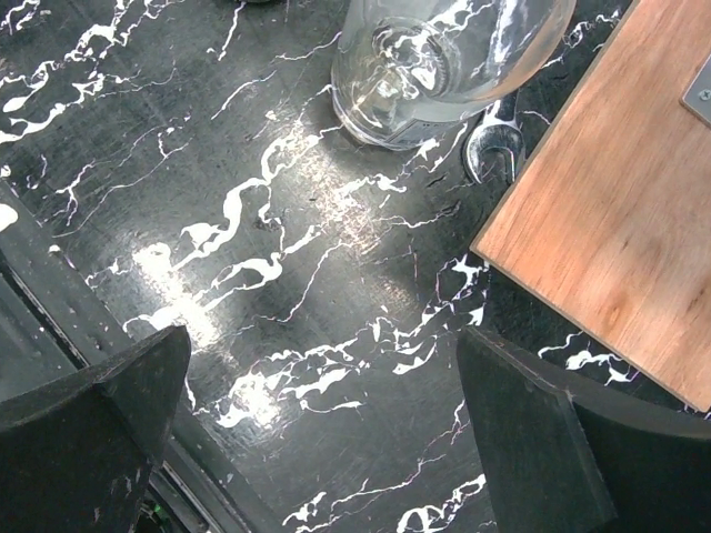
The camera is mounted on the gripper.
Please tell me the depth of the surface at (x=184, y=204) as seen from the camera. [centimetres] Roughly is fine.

31 cm

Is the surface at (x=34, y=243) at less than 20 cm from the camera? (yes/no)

no

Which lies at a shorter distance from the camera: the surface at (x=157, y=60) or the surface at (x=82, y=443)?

the surface at (x=82, y=443)

